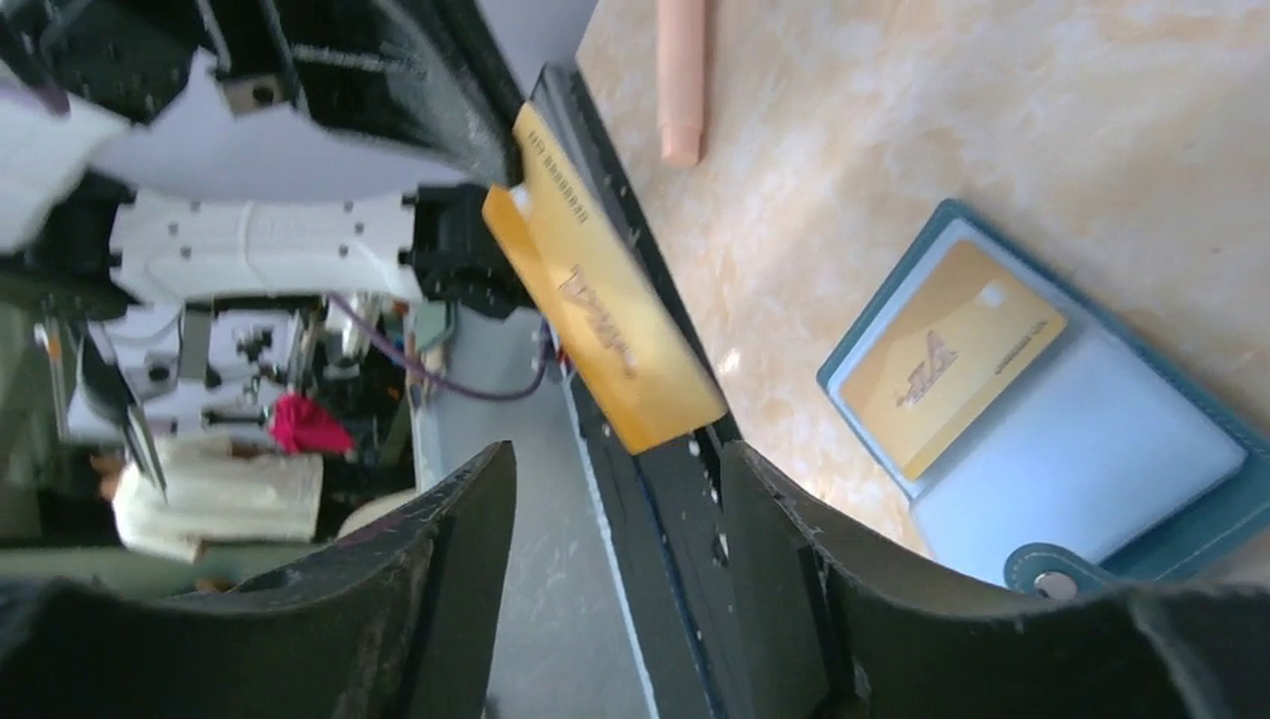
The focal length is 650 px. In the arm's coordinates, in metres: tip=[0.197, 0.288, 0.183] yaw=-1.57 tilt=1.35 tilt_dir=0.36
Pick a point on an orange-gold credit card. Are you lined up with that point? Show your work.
Orange-gold credit card: at (650, 382)
Spot straight below the gripper: (985, 487)
Error right in the picture ≈ -0.004 m
Error up in the picture ≈ 0.019 m
Picture right, in the arm's axes = (cos(yaw), sin(yaw)) = (cos(-1.57), sin(-1.57)) = (0.001, -1.000)
Picture up, in the arm's axes = (-sin(yaw), cos(yaw)) = (1.000, 0.001)
Move = error right * picture right + error up * picture up = -0.004 * (0.001, -1.000) + 0.019 * (1.000, 0.001) = (0.019, 0.004) m
New position = tip + move = (0.197, 0.288) + (0.019, 0.004) = (0.216, 0.292) m
Distance to move = sqrt(0.019^2 + 0.004^2) = 0.019 m
Lined up (within 0.02 m)? 0.019 < 0.02, so yes
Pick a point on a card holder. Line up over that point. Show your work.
Card holder: at (1104, 465)
Spot straight below the gripper: (985, 487)
Error right in the picture ≈ 0.040 m
Error up in the picture ≈ 0.003 m
Picture right, in the arm's axes = (cos(yaw), sin(yaw)) = (cos(-1.57), sin(-1.57)) = (0.001, -1.000)
Picture up, in the arm's axes = (-sin(yaw), cos(yaw)) = (1.000, 0.001)
Move = error right * picture right + error up * picture up = 0.040 * (0.001, -1.000) + 0.003 * (1.000, 0.001) = (0.003, -0.040) m
New position = tip + move = (0.197, 0.288) + (0.003, -0.040) = (0.200, 0.248) m
Distance to move = sqrt(0.003^2 + (-0.040)^2) = 0.040 m
Lined up to begin with (within 0.02 m)? 0.040 >= 0.02, so no
